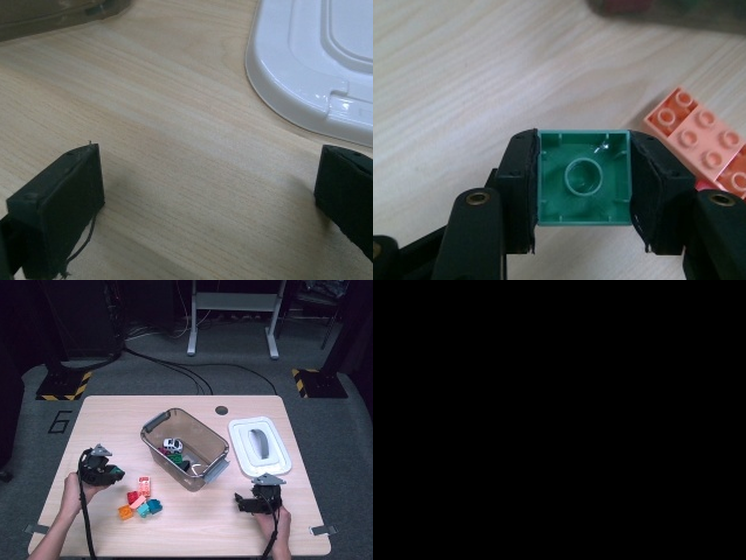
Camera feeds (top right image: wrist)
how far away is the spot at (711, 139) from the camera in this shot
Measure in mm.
About 150 mm.

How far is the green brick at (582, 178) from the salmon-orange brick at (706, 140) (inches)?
I get 3 in.

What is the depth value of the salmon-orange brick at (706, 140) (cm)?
Maybe 15 cm.

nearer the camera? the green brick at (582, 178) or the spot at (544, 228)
The green brick at (582, 178).

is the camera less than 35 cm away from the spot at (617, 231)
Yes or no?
yes

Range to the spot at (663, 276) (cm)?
The spot at (663, 276) sits about 15 cm away.

